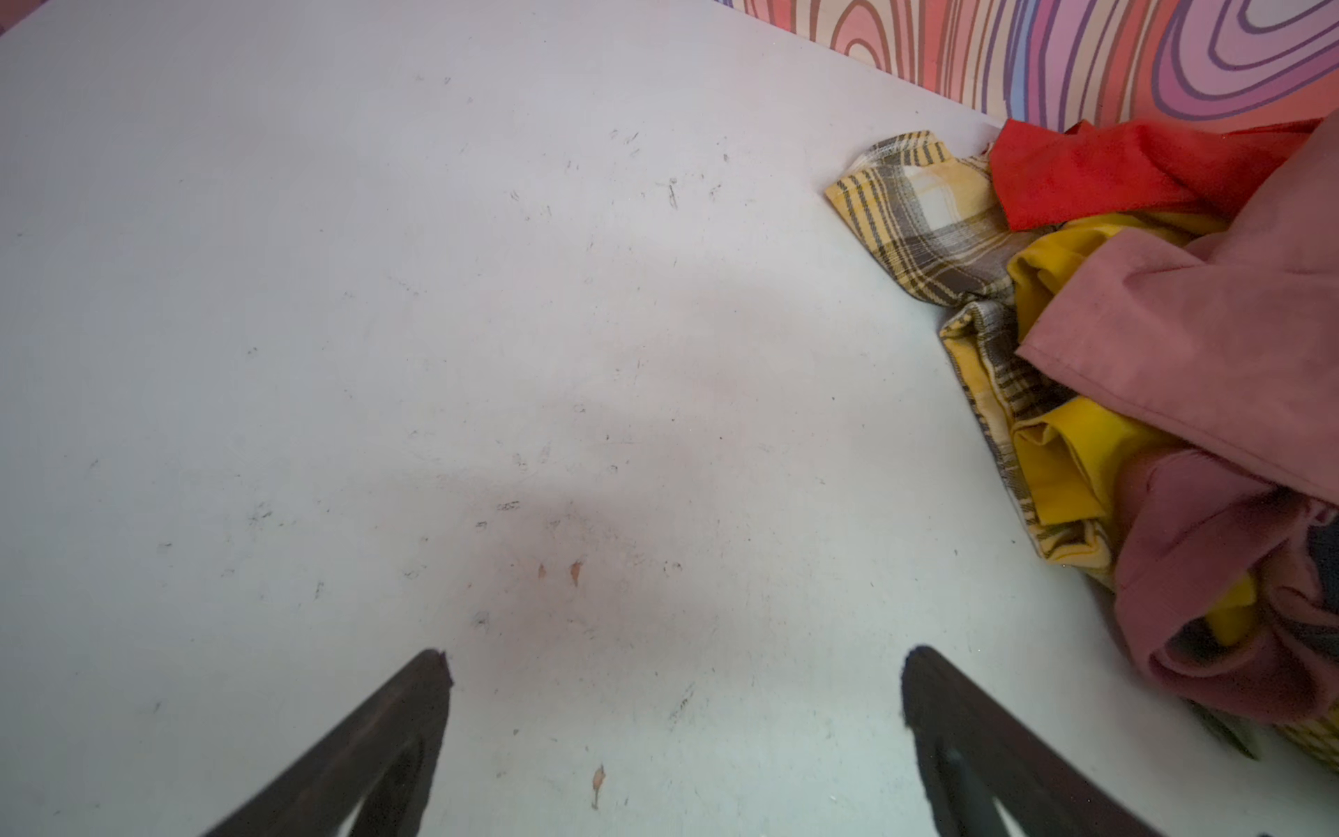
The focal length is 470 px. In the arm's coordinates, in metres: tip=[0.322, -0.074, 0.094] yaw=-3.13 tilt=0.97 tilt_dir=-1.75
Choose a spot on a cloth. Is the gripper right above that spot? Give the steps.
Cloth: at (1127, 167)
Spot straight below the gripper: (607, 678)
Error right in the image ≈ 0.265 m
Error up in the image ≈ 0.231 m
Image right, in the arm's axes = (cos(yaw), sin(yaw)) = (cos(-3.13), sin(-3.13)) = (-1.000, -0.012)
Image up, in the arm's axes = (-sin(yaw), cos(yaw)) = (0.012, -1.000)
Move = error right * image right + error up * image up = 0.265 * (-1.000, -0.012) + 0.231 * (0.012, -1.000) = (-0.262, -0.234) m
Target = tip + move = (0.322, -0.074) + (-0.262, -0.234) = (0.060, -0.308) m
Length of the move = sqrt((-0.262)^2 + (-0.234)^2) = 0.351 m
Lined up (within 0.02 m)? 0.351 >= 0.02, so no
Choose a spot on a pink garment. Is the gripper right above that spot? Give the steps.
Pink garment: at (1211, 521)
Spot straight below the gripper: (607, 678)
Error right in the image ≈ 0.261 m
Error up in the image ≈ 0.054 m
Image right, in the arm's axes = (cos(yaw), sin(yaw)) = (cos(-3.13), sin(-3.13)) = (-1.000, -0.012)
Image up, in the arm's axes = (-sin(yaw), cos(yaw)) = (0.012, -1.000)
Move = error right * image right + error up * image up = 0.261 * (-1.000, -0.012) + 0.054 * (0.012, -1.000) = (-0.260, -0.057) m
Target = tip + move = (0.322, -0.074) + (-0.260, -0.057) = (0.062, -0.131) m
Length of the move = sqrt((-0.260)^2 + (-0.057)^2) = 0.266 m
Lined up (within 0.02 m)? 0.266 >= 0.02, so no
